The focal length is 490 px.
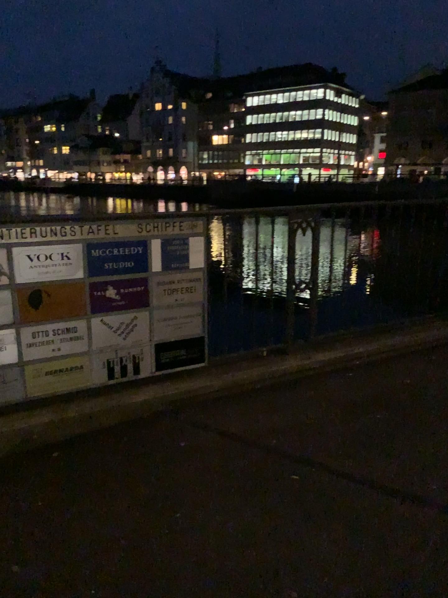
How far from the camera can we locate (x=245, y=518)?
1961 millimetres

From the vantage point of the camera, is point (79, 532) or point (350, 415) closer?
point (79, 532)

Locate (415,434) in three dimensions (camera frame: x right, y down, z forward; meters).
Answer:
(0.99, 0.73, 2.55)

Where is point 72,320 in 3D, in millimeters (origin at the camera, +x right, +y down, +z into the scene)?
(-797, 146, 2617)

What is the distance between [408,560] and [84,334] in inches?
71.8

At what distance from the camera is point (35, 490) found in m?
2.19

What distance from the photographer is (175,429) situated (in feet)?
8.69

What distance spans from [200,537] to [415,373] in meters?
2.04

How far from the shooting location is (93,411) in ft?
8.89

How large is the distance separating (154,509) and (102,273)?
1217 mm

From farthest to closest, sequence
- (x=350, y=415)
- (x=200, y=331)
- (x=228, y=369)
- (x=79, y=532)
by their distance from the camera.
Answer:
(x=228, y=369) > (x=200, y=331) > (x=350, y=415) > (x=79, y=532)

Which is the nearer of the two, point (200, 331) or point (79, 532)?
point (79, 532)

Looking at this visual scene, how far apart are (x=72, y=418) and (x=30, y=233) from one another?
991mm

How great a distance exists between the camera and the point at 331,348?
357 centimetres

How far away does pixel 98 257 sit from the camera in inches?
103

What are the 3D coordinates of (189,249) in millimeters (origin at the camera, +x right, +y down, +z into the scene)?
(-196, -244, 2846)

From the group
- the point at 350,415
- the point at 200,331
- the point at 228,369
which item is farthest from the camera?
the point at 228,369

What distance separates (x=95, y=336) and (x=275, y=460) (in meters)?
1.15

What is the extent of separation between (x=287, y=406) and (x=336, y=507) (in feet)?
2.99

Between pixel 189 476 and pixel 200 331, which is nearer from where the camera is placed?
pixel 189 476

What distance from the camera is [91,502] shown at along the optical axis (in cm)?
210

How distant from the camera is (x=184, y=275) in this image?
9.41 ft

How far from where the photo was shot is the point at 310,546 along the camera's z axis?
181 cm
